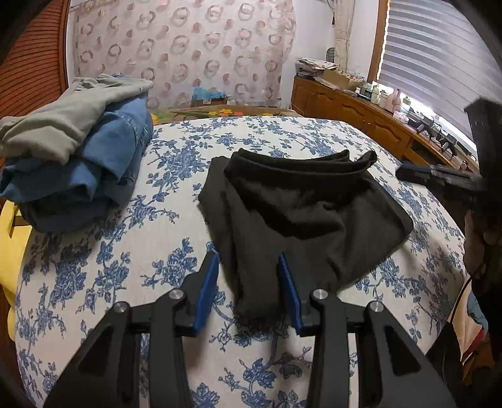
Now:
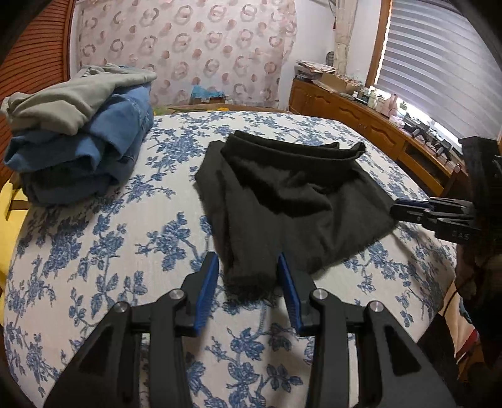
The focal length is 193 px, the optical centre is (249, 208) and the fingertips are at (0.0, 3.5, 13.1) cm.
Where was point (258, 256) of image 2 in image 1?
[266, 286]
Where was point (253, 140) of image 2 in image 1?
[258, 159]
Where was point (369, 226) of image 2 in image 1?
[380, 241]
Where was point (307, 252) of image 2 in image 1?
[318, 276]
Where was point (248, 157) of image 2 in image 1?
[254, 178]
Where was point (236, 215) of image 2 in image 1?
[243, 242]
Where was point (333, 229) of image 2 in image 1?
[344, 249]
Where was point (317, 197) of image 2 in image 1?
[328, 215]
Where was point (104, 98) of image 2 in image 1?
[94, 118]
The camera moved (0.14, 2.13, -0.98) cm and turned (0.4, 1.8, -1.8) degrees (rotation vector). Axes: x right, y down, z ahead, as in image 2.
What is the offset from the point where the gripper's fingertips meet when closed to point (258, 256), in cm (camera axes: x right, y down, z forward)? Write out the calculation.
In image 1: (266, 286)
Lens distortion: too large to triangulate
Estimated depth: about 12.2 cm
Right of the camera = (x - centre x) * depth / focal length = (258 - 249) * 12.2 / 193 = 0.6 cm
Down from the camera = (y - centre y) * depth / focal length = (256 - 208) * 12.2 / 193 = 3.0 cm
Offset = (right, down, depth) - fingertips = (0.6, 3.0, 12.2) - (0.0, 3.5, 13.1) = (0.6, -0.5, -0.9) cm
Would the fingertips close on that exact spot? yes
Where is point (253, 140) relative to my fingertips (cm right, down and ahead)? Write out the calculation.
In image 1: (258, 159)
Lens distortion: too large to triangulate
Estimated depth: about 18.6 cm
Right of the camera: about 0.4 cm
Down from the camera: about -6.9 cm
Offset = (right, down, depth) - fingertips = (0.4, -6.9, 18.6) - (0.0, 3.5, 13.1) = (0.4, -10.4, 5.5) cm
Would the fingertips close on that exact spot? no
